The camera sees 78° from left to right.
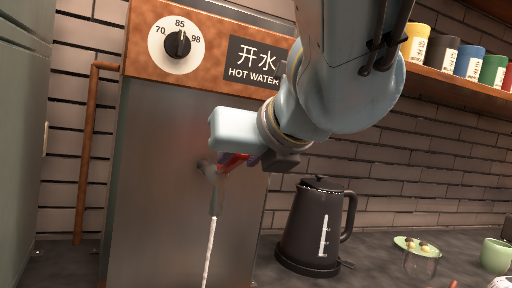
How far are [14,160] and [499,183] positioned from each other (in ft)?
6.00

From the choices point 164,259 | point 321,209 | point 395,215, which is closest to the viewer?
point 164,259

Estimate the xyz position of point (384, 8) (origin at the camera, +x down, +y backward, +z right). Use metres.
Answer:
(-0.068, -0.159, 0.065)

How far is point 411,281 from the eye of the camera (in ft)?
2.77

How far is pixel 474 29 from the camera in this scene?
123.2cm

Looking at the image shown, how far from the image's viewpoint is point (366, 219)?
3.822ft

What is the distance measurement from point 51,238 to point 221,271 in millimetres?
432

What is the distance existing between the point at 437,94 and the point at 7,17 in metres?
1.17

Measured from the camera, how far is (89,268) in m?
0.66

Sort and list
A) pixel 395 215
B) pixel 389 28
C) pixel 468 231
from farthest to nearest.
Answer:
1. pixel 468 231
2. pixel 395 215
3. pixel 389 28

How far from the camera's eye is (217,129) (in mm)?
327

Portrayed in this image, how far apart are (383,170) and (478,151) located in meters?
0.55

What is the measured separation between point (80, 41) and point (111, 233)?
439mm

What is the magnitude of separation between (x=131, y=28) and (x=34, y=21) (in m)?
0.15

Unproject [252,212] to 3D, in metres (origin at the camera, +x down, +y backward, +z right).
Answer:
(0.138, -0.634, -0.007)

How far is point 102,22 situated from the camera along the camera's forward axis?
713 millimetres

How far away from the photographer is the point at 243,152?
13.97 inches

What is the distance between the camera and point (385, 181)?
117.2 cm

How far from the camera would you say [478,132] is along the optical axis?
135.2cm

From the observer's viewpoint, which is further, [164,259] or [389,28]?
[164,259]

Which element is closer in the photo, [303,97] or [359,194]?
[303,97]

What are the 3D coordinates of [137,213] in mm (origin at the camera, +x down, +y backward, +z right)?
(119, -540, -203)
